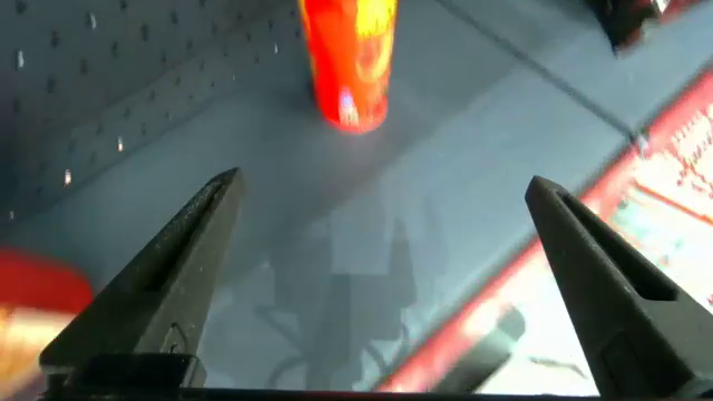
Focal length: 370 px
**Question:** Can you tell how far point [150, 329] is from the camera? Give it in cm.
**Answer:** 7.0

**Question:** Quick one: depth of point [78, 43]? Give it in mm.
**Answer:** 218

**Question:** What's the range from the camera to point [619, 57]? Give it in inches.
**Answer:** 13.8

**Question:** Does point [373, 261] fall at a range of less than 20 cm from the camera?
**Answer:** No.

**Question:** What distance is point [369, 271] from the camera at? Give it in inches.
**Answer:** 10.7

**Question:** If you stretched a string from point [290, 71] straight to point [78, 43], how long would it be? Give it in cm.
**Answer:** 17.0

